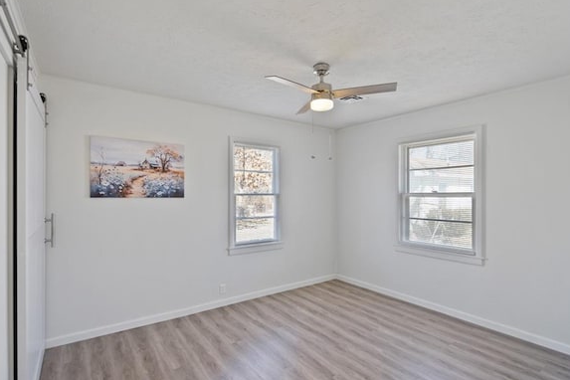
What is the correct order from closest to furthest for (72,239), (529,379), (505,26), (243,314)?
(505,26), (529,379), (72,239), (243,314)

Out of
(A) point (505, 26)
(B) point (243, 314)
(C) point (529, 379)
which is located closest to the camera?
(A) point (505, 26)

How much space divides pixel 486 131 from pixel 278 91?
232 centimetres

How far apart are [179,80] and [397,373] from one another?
10.6 feet

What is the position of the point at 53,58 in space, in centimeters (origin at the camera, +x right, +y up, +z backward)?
(-189, 107, -254)

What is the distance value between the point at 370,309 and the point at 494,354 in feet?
4.43

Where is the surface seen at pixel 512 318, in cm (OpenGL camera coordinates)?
(237, -134, -322)

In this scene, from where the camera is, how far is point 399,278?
431cm

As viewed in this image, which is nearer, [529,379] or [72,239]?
[529,379]

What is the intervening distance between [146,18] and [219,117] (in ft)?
6.59

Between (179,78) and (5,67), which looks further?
(179,78)

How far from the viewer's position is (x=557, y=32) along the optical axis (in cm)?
214

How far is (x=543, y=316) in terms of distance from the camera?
302cm

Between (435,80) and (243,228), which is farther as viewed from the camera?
(243,228)

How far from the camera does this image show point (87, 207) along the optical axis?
121 inches

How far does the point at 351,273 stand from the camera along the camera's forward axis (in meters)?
5.00

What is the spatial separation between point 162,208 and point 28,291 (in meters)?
1.72

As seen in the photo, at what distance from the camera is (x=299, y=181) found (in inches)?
191

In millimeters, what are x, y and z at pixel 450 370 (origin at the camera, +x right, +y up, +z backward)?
(1360, -1490, -2536)

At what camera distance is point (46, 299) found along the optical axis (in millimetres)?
2845

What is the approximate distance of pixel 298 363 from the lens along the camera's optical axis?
8.63 ft

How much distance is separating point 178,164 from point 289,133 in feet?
5.92

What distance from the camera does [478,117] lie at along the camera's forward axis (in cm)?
352
